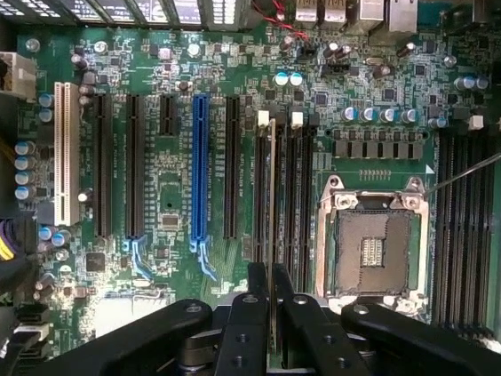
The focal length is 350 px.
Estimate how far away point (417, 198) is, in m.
0.229
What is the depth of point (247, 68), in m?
0.225
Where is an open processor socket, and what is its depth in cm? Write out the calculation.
Pixel: (372, 247)
Edge pixels: (316, 244), (427, 246)
Apparent span = √((427 − 316)² + (246 − 244)²) = 111 px
True span ≈ 7.7 cm
Depth = focal length × true span / apparent span = 350 × 7.7 / 111 = 24.3 cm
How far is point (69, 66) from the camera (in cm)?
21.8
